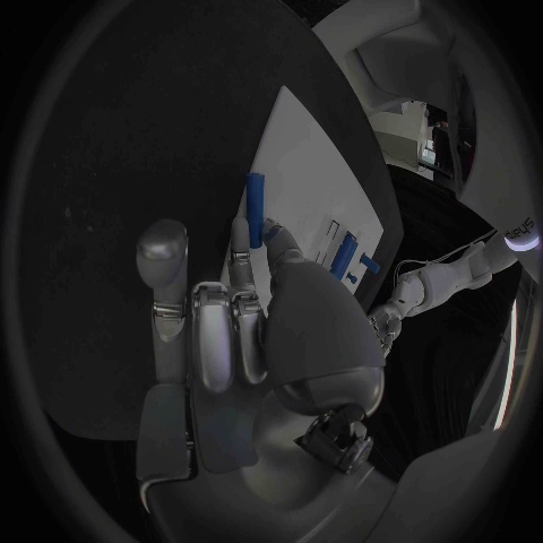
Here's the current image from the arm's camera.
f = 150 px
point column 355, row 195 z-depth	20.3 centimeters.
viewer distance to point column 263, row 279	17.3 centimeters.
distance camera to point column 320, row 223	18.5 centimeters.
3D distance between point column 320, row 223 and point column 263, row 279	9.3 centimeters.
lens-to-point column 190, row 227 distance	11.2 centimeters.
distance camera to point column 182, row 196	9.9 centimeters.
